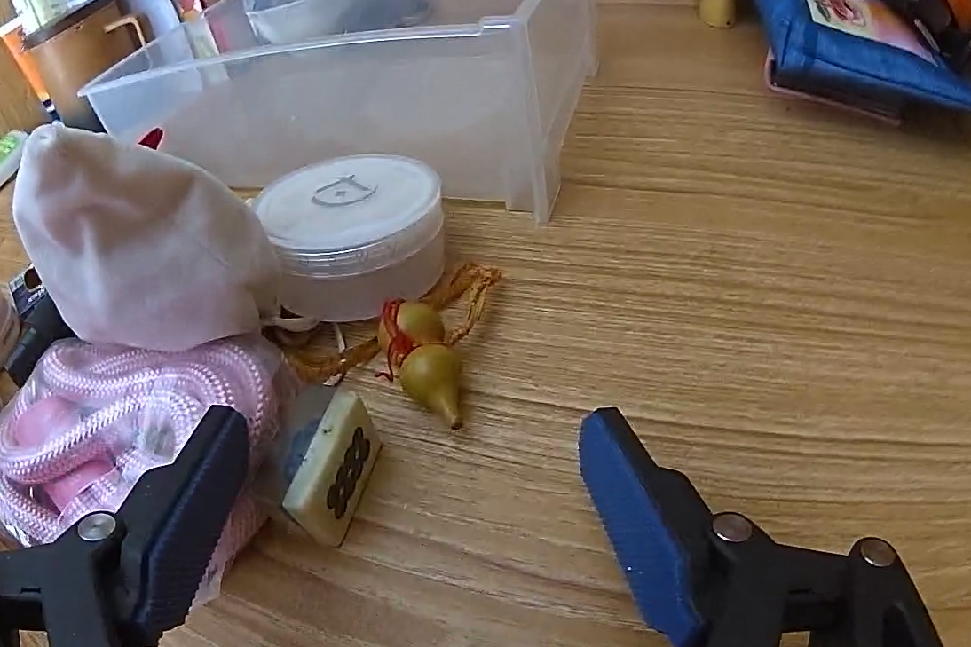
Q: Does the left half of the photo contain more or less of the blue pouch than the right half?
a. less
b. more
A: a.
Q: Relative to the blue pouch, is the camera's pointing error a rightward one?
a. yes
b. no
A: b.
